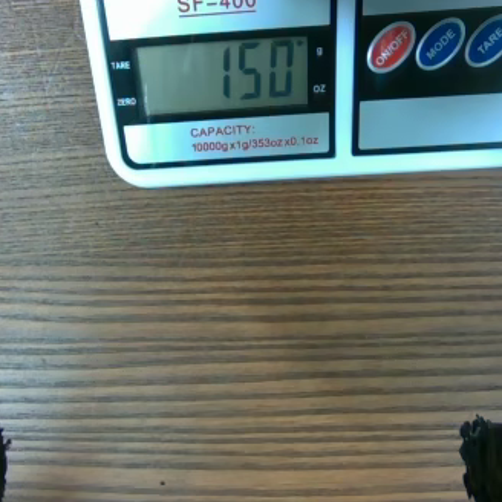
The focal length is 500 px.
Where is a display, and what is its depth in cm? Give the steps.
Location: (208, 77)
Edges: (141, 81), (306, 70)
Span in pixels = sqrt((306 - 141)^2 + (81 - 70)^2) = 165 px
True span ≈ 5.0 cm
Depth = focal length * true span / span in pixels = 500 * 5.0 / 165 = 15.2 cm
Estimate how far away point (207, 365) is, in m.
0.20
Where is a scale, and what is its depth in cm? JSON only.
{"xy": [264, 86], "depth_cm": 15.1}
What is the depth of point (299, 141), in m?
0.16
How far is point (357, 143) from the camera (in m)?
0.16
